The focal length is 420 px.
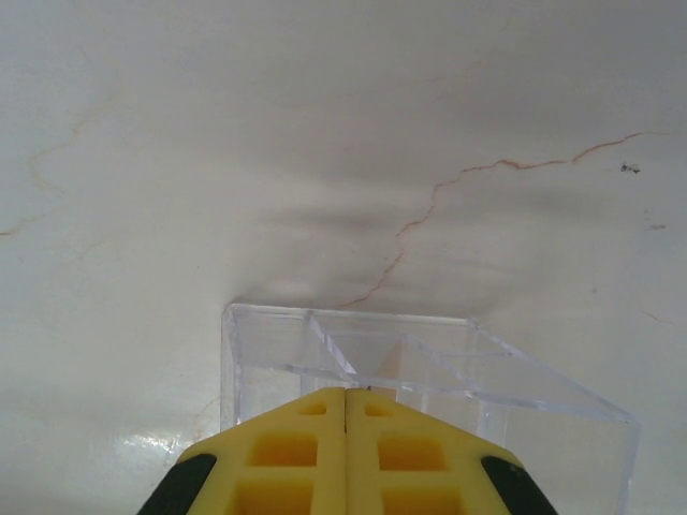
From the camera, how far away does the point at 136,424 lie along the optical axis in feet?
0.564

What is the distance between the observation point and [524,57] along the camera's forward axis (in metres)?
0.144

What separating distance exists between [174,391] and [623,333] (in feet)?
0.577

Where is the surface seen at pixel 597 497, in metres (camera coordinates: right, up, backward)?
(0.103, -0.097, -0.169)

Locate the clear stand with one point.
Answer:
(268,343)

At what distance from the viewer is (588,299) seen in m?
0.157

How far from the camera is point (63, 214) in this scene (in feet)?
0.521

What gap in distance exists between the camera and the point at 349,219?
0.155 meters

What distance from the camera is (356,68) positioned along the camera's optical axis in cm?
14.7

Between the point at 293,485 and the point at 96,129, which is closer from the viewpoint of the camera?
the point at 293,485

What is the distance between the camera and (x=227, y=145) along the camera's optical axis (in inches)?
6.01

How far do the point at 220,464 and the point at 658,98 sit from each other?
17.4 cm

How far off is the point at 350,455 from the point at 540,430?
0.438 ft

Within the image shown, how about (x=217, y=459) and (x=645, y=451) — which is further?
(x=645, y=451)

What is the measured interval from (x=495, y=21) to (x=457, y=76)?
2.2 cm

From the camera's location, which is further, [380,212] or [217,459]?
[380,212]

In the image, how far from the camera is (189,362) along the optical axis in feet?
0.547

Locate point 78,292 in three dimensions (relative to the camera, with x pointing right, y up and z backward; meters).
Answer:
(-0.103, -0.014, -0.164)
